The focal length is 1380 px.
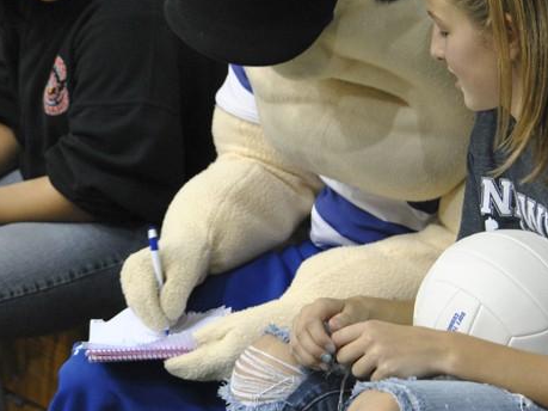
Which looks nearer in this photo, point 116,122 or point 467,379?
point 467,379

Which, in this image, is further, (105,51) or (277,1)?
(105,51)

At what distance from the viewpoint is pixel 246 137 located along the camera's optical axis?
2.11m

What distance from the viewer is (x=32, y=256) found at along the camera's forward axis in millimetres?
2315

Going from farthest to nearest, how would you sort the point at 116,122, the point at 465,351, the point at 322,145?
the point at 116,122, the point at 322,145, the point at 465,351

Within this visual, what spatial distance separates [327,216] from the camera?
6.72 feet

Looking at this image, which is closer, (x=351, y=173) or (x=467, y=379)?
(x=467, y=379)

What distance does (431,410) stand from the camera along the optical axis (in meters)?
1.49

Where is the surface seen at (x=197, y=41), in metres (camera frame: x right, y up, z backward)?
(-0.10, 0.21, -1.73)

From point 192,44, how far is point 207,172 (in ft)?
1.34

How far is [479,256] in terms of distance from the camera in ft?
5.28

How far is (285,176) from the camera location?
210 centimetres

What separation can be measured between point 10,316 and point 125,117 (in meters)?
0.39

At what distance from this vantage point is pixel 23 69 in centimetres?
253

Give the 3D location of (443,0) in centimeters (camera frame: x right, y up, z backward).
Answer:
(19, 23, -158)

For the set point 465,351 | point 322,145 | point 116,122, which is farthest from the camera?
point 116,122

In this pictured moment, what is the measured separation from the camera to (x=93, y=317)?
2.39 metres

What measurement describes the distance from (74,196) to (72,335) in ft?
1.01

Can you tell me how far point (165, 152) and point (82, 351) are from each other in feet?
1.42

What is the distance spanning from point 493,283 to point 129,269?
25.7 inches

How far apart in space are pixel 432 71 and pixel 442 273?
27cm

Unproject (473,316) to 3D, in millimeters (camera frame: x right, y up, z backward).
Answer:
(229, -127, -1586)

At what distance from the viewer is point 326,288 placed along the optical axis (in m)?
1.90
